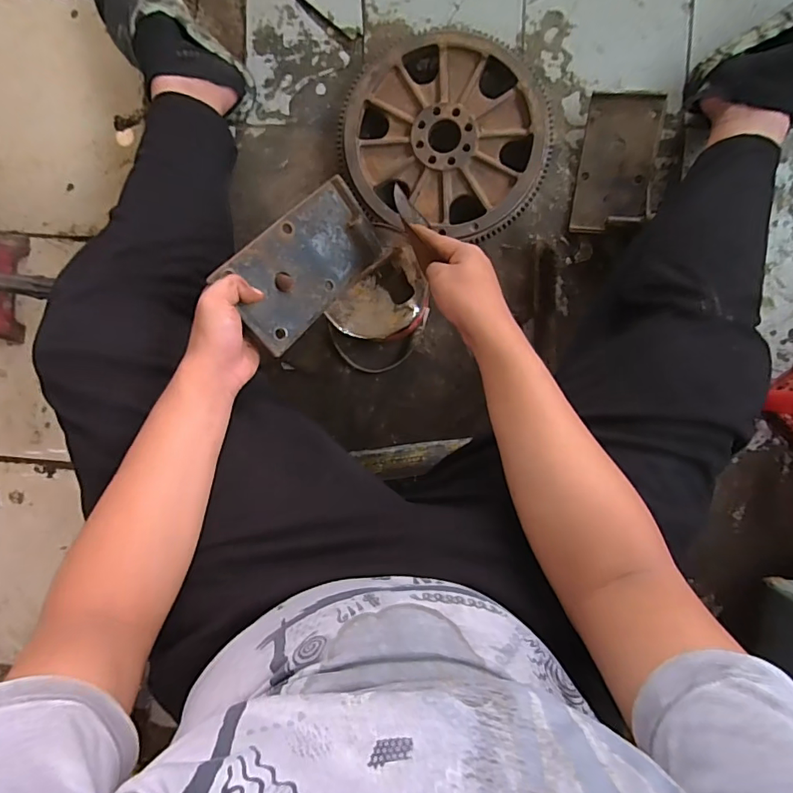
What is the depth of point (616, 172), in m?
0.689
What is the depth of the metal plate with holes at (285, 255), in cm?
52.5
